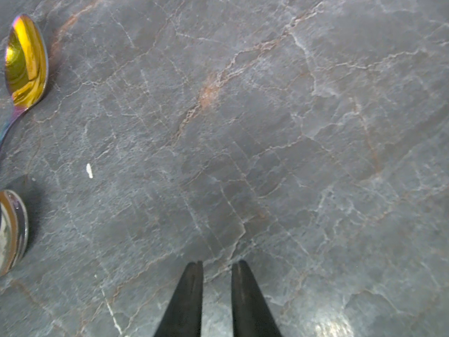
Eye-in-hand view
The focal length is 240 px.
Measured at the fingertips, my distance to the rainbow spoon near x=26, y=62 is 0.160 metres.
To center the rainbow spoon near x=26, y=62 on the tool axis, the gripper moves 0.119 metres left and 0.061 metres up.
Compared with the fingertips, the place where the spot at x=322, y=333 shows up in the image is lower.
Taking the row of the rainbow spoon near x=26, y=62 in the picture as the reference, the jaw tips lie below it.
